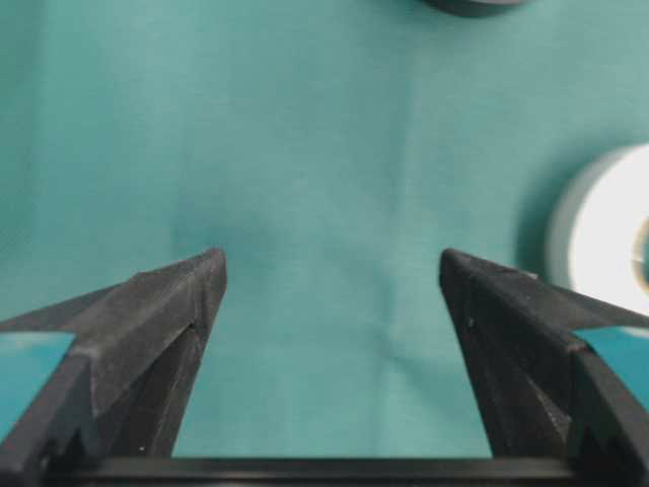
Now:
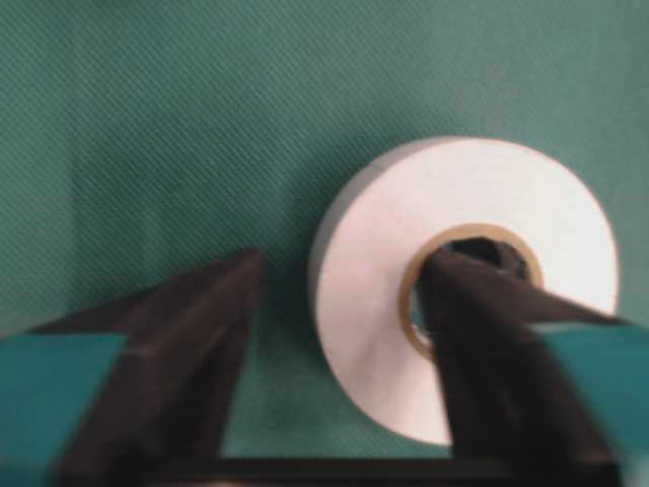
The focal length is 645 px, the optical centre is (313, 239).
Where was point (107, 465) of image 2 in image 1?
on the gripper
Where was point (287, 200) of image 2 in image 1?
[540, 186]
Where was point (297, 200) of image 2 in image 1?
[547, 187]
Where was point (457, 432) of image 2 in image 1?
on the gripper
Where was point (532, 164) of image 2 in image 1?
out of view
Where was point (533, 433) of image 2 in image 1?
on the gripper
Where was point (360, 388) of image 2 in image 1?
hidden
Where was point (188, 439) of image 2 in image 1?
on the gripper
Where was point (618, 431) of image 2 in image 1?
on the gripper
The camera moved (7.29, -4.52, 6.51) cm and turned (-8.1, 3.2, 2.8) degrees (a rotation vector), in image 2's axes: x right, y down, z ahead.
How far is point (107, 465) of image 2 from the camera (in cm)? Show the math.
In image 1: it moves with the camera, so can't triangulate
Depth by eye ≈ 6.6 cm
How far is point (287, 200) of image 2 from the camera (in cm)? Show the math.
In image 1: (540, 186)
Lens distortion: small
With the camera's turn undone = (540, 186) rotated by (8.1, -3.2, -2.8) degrees = (500, 84)
Parallax in x = 500 − 287 = 213 px
Pixels from centre = 500 − 313 = 187 px
Depth = (focal length × move right − pixels from centre × move ahead) ÷ parallax = (645 × 7.29 − 187 × 6.51) ÷ 213 = (4702.05 − 1217.37) ÷ 213 = 3484.68 ÷ 213 = 16.4 cm
